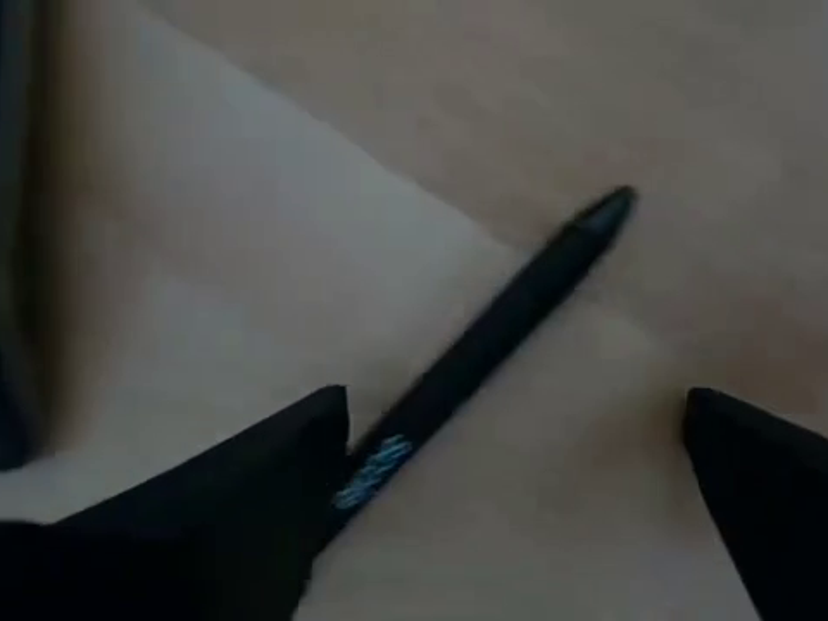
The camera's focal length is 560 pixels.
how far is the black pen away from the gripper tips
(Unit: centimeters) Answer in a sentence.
It measures 1.4 cm.
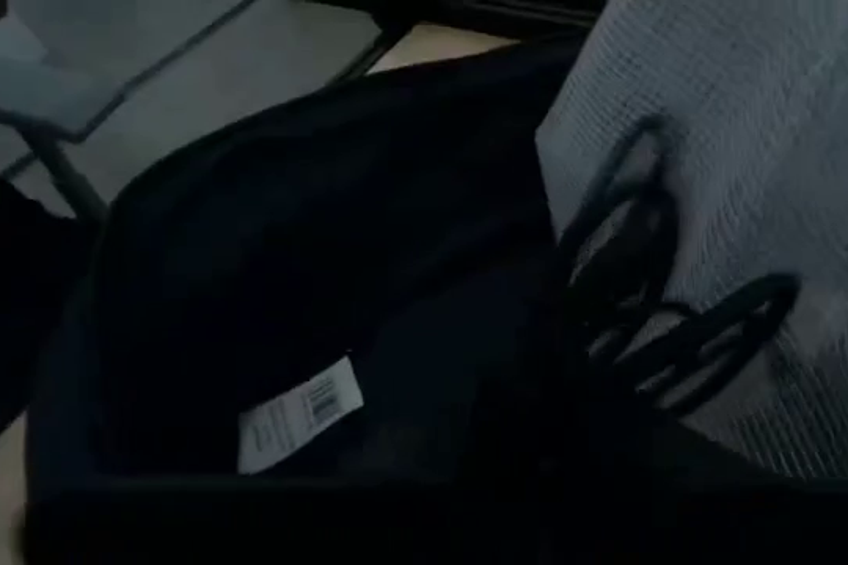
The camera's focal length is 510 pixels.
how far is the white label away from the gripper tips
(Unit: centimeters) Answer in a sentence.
It measures 13.1 cm.
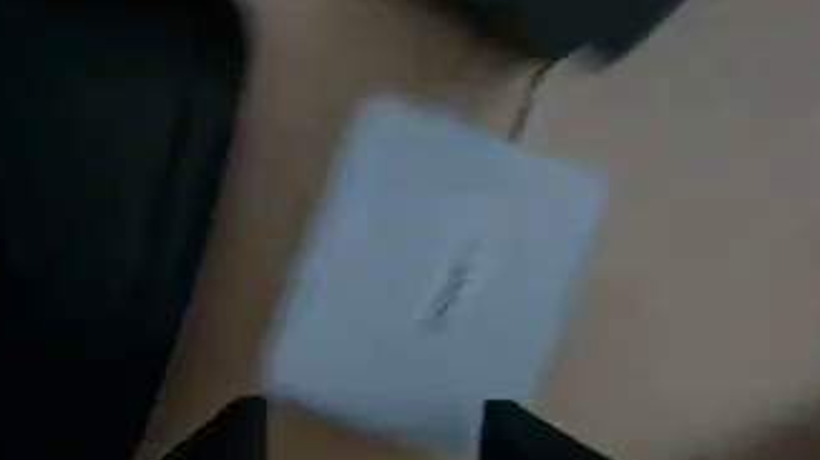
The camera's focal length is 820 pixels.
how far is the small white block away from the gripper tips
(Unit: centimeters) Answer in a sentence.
It measures 4.0 cm.
